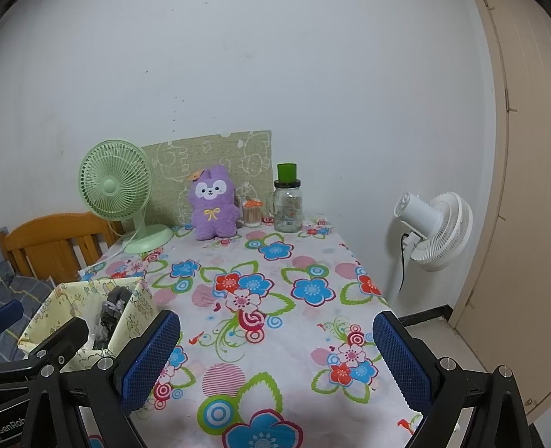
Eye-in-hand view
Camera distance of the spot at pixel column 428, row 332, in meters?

1.060 meters

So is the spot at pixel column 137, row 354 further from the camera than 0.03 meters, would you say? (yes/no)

Yes

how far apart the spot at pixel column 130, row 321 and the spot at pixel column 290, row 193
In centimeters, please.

49.3 centimeters

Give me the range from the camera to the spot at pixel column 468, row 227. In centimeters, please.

54.8 centimeters

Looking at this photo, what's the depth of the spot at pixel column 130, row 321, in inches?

9.3 inches

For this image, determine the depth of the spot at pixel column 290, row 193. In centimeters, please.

63.0 centimeters

